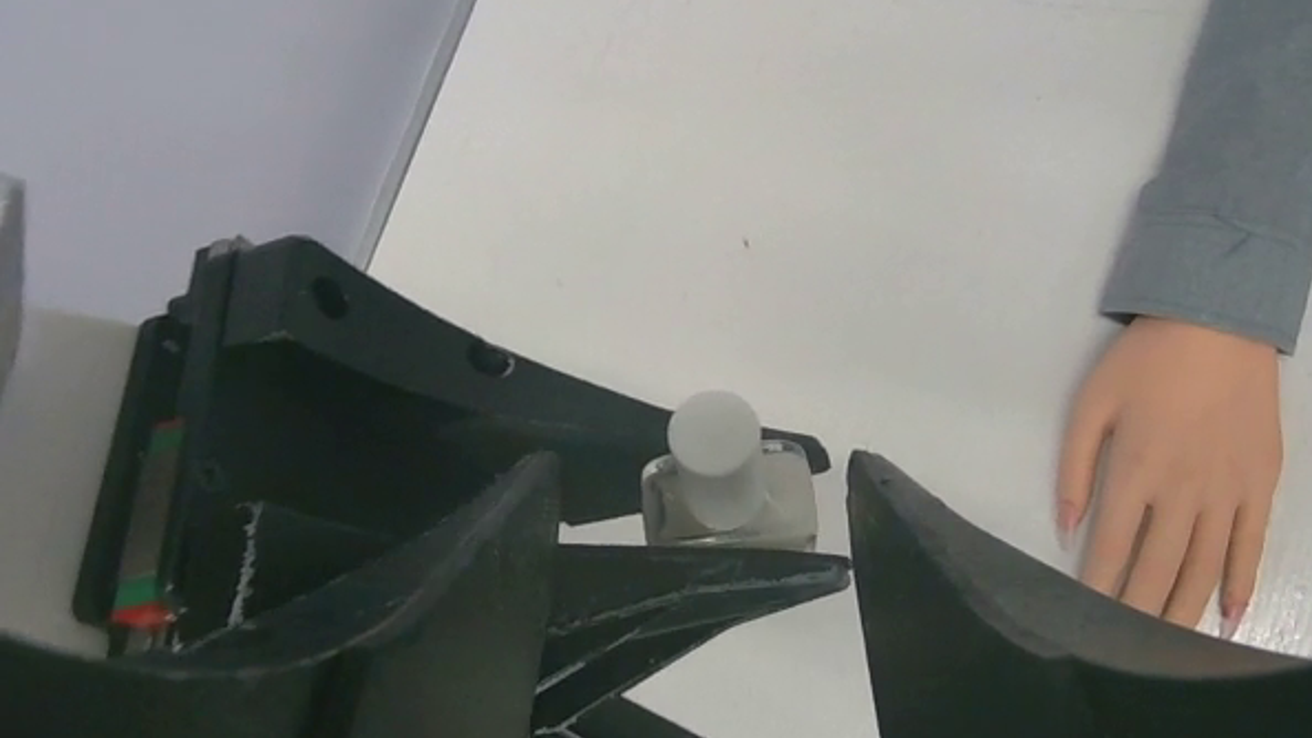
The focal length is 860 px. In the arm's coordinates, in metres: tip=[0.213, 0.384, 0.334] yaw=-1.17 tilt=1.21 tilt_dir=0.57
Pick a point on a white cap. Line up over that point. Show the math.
White cap: at (714, 429)
Where the gripper would land: (707, 477)
Error right in the picture ≈ 0.004 m
Error up in the picture ≈ 0.007 m
Picture right, in the arm's axes = (cos(yaw), sin(yaw)) = (cos(-1.17), sin(-1.17)) = (0.390, -0.921)
Picture up, in the arm's axes = (-sin(yaw), cos(yaw)) = (0.921, 0.390)
Move = error right × picture right + error up × picture up = 0.004 × (0.390, -0.921) + 0.007 × (0.921, 0.390) = (0.008, -0.001) m
Target = tip + move = (0.213, 0.384) + (0.008, -0.001) = (0.221, 0.383) m
Length of the move = √(0.008² + (-0.001)²) = 0.008 m
Already lined up (within 0.02 m)? 0.008 < 0.02, so yes
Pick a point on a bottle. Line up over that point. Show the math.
Bottle: at (729, 485)
Where the gripper would land: (707, 477)
Error right in the picture ≈ 0.002 m
Error up in the picture ≈ 0.000 m
Picture right, in the arm's axes = (cos(yaw), sin(yaw)) = (cos(-1.17), sin(-1.17)) = (0.390, -0.921)
Picture up, in the arm's axes = (-sin(yaw), cos(yaw)) = (0.921, 0.390)
Move = error right × picture right + error up × picture up = 0.002 × (0.390, -0.921) + 0.000 × (0.921, 0.390) = (0.001, -0.002) m
Target = tip + move = (0.213, 0.384) + (0.001, -0.002) = (0.214, 0.382) m
Length of the move = √(0.001² + (-0.002)²) = 0.002 m
Already lined up (within 0.02 m)? 0.002 < 0.02, so yes
